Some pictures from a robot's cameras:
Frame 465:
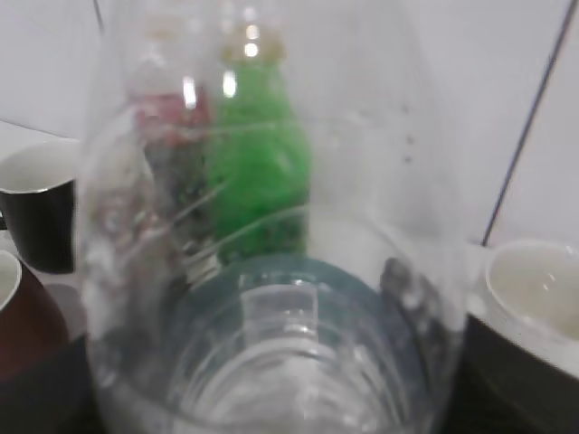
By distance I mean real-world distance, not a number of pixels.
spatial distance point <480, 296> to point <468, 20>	0.180 m.
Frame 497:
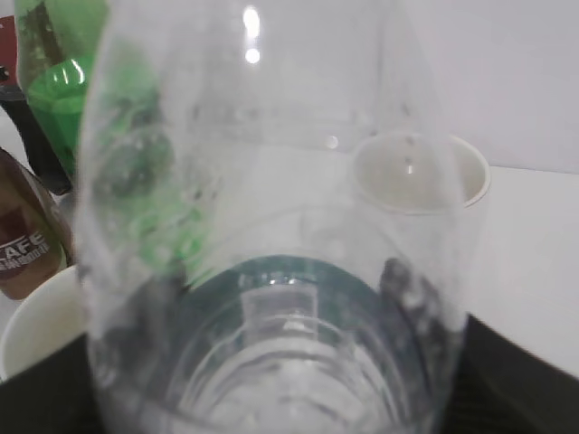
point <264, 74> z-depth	0.342 m.
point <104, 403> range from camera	0.071 m.
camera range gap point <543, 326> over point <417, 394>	0.174 m.
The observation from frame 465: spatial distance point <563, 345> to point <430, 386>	0.180 m.
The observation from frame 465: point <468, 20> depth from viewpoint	0.299 m.
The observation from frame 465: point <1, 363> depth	0.254 m.
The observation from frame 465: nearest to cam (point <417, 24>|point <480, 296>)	Point <480, 296>.
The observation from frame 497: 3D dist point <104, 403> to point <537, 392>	0.065 m.
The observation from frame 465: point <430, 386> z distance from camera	0.087 m.
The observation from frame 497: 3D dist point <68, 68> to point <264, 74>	0.162 m.
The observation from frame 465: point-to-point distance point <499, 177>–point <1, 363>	0.360 m.
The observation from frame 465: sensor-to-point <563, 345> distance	0.225 m.
